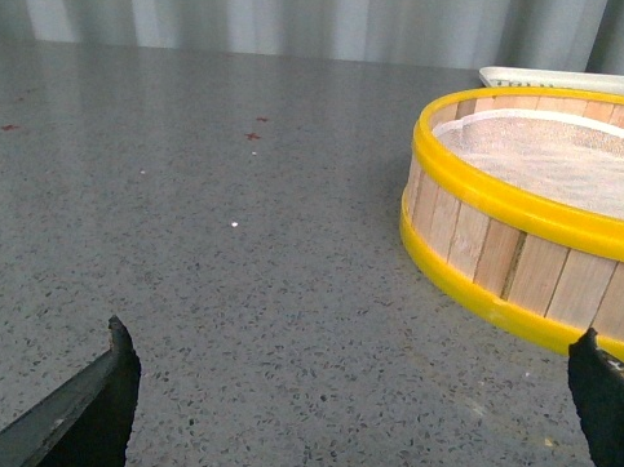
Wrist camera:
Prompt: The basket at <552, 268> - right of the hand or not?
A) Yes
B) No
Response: A

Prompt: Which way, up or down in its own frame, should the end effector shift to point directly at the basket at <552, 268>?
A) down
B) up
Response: A

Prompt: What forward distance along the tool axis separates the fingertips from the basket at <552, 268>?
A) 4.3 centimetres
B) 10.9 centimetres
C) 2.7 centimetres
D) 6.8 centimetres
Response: B

